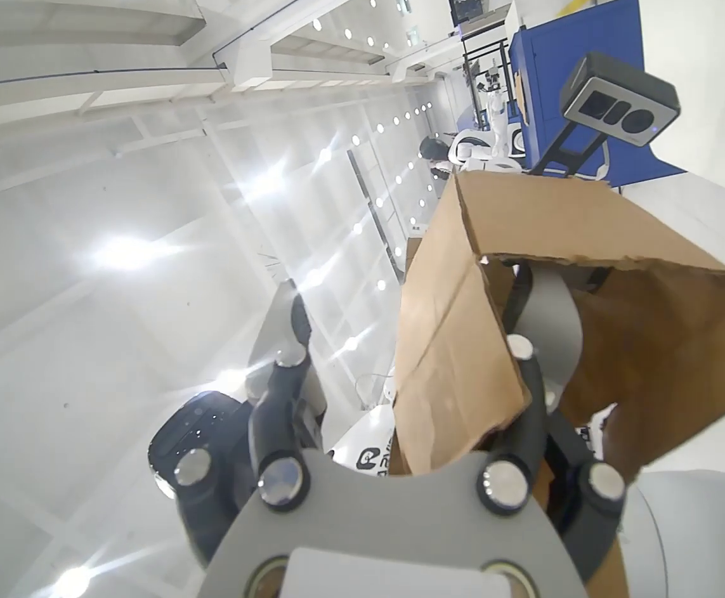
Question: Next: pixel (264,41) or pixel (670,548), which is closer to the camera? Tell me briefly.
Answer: I'd say pixel (670,548).

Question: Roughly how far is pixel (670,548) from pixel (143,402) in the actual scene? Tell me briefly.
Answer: Somewhere around 3.81 m.

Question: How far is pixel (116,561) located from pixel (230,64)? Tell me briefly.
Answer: Estimated: 5.48 m.

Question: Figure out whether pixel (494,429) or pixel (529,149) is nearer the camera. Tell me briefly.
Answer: Pixel (494,429) is the nearer one.

